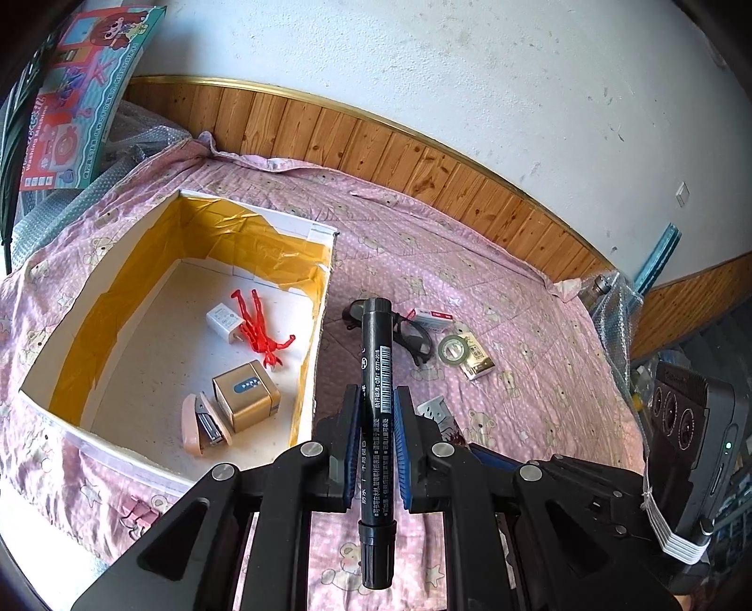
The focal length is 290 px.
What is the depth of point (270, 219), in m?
0.324
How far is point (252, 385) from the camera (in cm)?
24.3
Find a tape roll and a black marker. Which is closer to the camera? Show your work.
Tape roll: pixel (452, 348), depth ~ 43.9 cm
Black marker: pixel (377, 527), depth ~ 9.3 cm
Depths: 9.3 < 43.9
Answer: black marker
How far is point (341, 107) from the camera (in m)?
0.551
